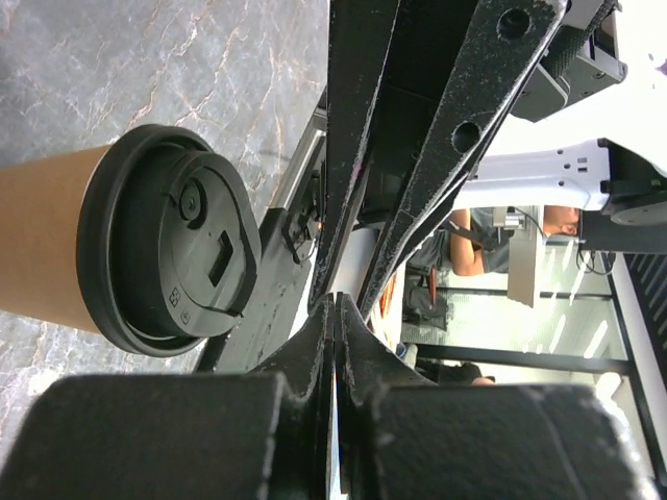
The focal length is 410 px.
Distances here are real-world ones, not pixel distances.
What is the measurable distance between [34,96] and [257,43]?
0.26 meters

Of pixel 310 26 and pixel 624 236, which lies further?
pixel 624 236

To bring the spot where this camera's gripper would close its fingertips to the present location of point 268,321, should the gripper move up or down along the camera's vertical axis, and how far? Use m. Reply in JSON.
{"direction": "down", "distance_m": 0.056}

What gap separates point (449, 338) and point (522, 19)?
448.2cm

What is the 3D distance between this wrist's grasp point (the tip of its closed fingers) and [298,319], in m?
0.38

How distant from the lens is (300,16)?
0.51m

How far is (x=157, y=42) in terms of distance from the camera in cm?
27.3

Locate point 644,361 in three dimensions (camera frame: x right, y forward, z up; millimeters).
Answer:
(2664, 3529, -967)

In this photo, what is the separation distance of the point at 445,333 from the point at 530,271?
344.2 cm

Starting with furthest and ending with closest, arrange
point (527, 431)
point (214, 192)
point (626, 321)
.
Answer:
1. point (626, 321)
2. point (214, 192)
3. point (527, 431)

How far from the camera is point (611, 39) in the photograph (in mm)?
227

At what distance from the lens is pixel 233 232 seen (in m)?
0.17

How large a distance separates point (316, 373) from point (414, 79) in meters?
0.10

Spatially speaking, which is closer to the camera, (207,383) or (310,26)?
(207,383)

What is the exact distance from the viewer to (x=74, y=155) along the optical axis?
140 millimetres

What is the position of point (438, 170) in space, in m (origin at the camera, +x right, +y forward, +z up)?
(0.032, 0.133, 0.026)

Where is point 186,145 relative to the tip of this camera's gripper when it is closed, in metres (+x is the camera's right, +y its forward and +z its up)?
(-0.058, 0.008, 0.060)

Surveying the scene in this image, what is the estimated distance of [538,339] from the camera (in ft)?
13.29

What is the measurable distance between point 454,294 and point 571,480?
14.676 feet

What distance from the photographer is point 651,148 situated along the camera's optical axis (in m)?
0.31

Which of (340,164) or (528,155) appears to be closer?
(340,164)

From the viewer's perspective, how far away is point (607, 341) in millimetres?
3797

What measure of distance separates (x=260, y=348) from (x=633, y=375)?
13.816 feet

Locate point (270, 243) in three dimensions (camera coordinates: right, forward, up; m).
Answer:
(-0.074, 0.441, 0.009)

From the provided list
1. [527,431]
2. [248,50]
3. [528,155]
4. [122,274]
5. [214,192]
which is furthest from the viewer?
[528,155]

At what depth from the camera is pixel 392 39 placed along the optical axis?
0.13 metres

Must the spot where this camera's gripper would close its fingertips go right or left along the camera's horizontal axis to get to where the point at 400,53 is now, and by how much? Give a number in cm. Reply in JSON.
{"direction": "right", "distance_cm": 2.1}
